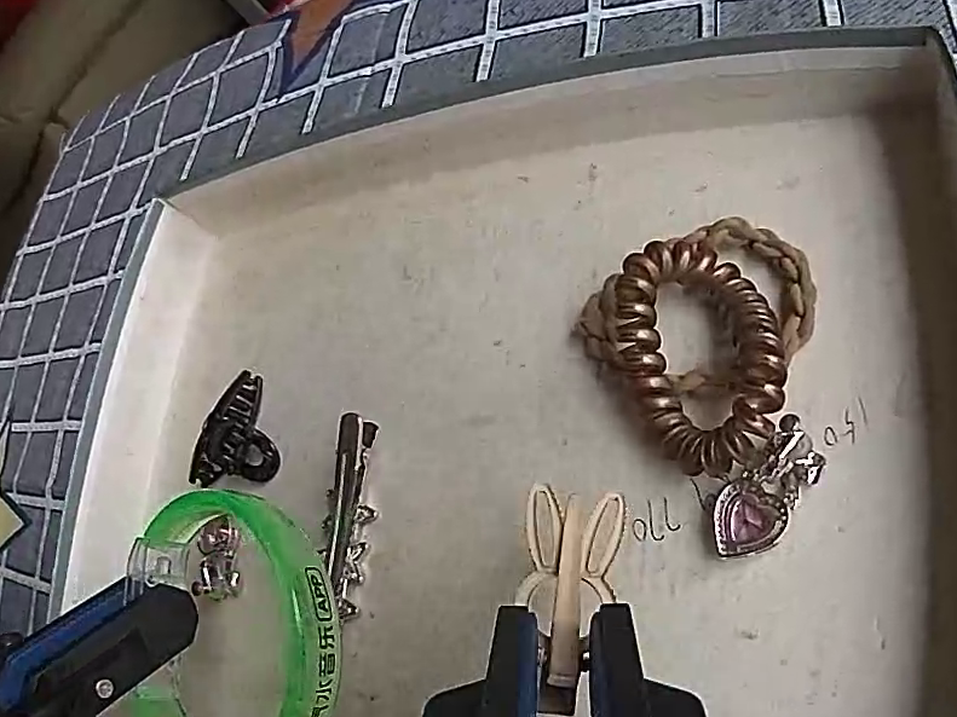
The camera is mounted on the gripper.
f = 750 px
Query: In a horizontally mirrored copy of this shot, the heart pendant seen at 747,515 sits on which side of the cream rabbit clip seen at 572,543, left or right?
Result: left
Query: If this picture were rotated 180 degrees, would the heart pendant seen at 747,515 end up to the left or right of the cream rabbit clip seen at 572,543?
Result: left
